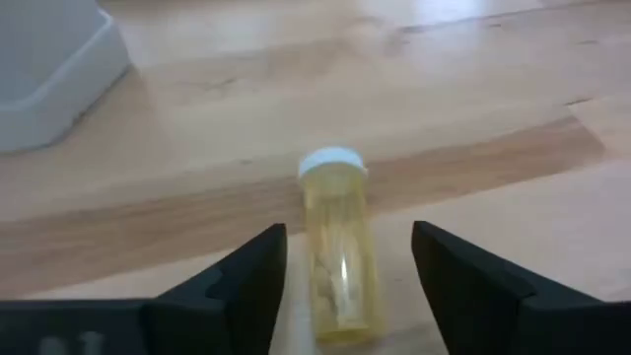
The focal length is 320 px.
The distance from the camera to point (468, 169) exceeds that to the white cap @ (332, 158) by 0.030 metres.
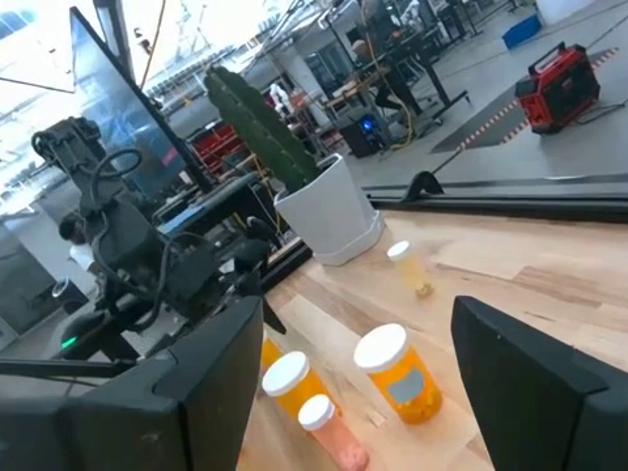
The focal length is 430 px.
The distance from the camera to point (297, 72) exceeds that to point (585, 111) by 1.990 metres.
